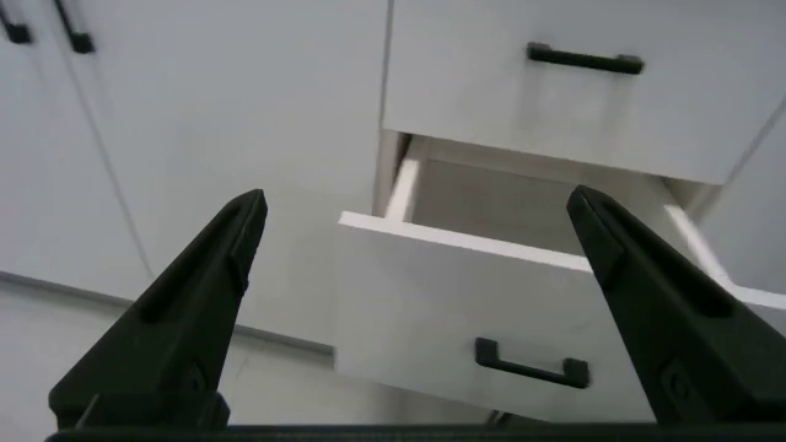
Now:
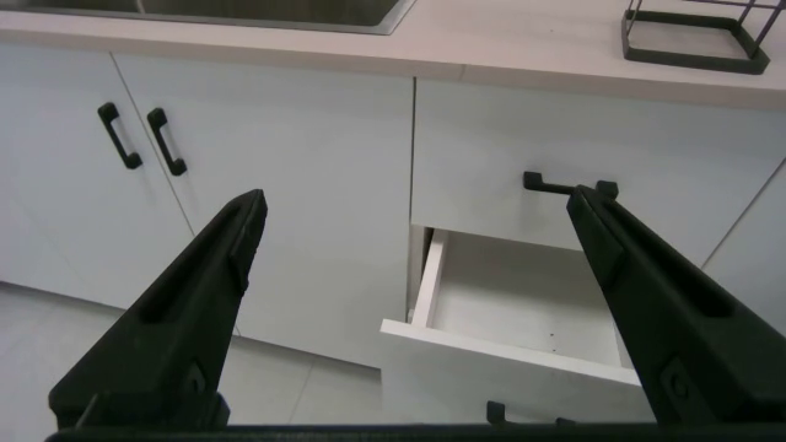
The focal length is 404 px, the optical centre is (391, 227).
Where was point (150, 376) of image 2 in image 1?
on the gripper
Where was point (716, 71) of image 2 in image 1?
out of view
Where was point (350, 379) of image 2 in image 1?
[296, 369]
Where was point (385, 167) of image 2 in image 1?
[353, 37]
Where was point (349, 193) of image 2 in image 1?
[306, 80]
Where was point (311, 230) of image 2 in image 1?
[255, 140]
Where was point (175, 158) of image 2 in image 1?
[78, 31]
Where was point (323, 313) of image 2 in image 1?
[266, 268]
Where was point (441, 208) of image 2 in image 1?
[421, 100]
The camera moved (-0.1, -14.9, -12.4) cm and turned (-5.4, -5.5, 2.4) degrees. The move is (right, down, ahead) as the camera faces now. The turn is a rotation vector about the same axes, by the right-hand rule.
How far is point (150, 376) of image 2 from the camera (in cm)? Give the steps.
In image 1: it moves with the camera, so can't triangulate
Estimated depth ≈ 6.7 cm
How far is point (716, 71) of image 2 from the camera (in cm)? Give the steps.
In image 1: out of view, so can't triangulate
Estimated depth ≈ 37.2 cm
